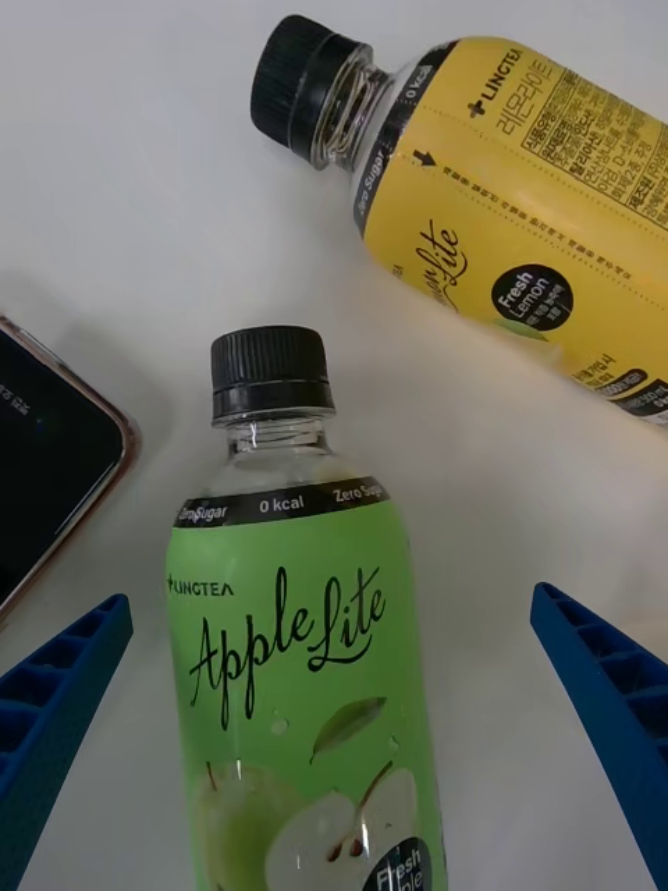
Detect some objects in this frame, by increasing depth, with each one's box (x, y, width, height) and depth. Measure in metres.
- green bottle: [166, 326, 281, 565]; 0.112 m
- yellow bottle: [252, 15, 416, 411]; 0.122 m
- black smartphone: [0, 316, 139, 302]; 0.138 m

